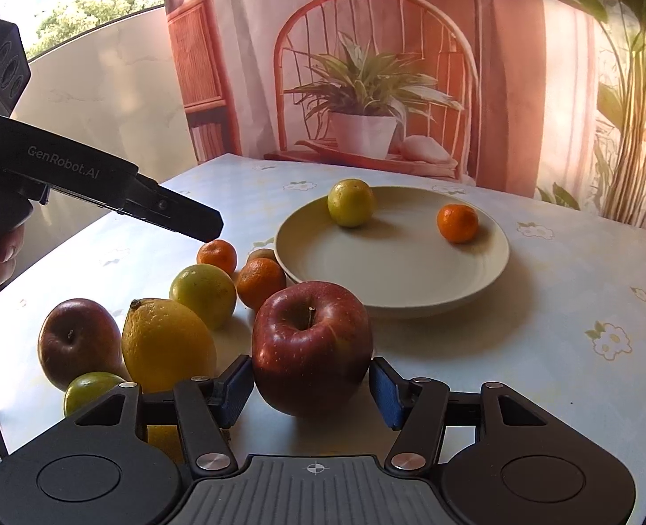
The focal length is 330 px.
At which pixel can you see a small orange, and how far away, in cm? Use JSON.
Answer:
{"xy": [457, 223], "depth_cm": 27.3}

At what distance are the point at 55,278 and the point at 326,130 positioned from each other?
0.547 m

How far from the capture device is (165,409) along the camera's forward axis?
0.262 ft

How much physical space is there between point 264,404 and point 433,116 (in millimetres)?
516

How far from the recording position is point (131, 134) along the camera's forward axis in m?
0.906

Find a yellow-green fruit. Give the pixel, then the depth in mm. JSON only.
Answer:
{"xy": [350, 202], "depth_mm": 305}

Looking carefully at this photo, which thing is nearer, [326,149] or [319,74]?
[319,74]

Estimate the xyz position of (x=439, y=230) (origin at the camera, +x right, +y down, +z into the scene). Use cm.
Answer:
(11.2, -3.2, 30.4)

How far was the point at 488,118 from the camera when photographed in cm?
45.7

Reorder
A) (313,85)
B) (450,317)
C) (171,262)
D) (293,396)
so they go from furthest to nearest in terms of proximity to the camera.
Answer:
(313,85) → (171,262) → (450,317) → (293,396)

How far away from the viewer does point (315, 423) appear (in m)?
0.162

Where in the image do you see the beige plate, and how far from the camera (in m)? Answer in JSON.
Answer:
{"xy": [394, 265], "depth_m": 0.269}

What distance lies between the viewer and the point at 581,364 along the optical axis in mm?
163

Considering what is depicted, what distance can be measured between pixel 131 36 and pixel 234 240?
0.950m

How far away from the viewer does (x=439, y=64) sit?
44.6 centimetres

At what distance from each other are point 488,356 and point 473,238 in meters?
0.129

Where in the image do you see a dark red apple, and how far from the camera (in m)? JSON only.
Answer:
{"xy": [79, 341], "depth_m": 0.159}

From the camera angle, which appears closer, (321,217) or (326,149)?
(321,217)

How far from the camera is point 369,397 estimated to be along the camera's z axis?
0.171m

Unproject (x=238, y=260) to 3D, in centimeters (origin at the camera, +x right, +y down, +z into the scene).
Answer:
(-8.0, -0.3, 30.7)

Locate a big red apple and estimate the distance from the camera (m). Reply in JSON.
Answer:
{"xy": [312, 345], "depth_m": 0.114}

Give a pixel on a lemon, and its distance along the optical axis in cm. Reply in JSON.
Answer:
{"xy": [168, 345], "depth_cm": 15.7}

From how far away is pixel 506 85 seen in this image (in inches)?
16.20
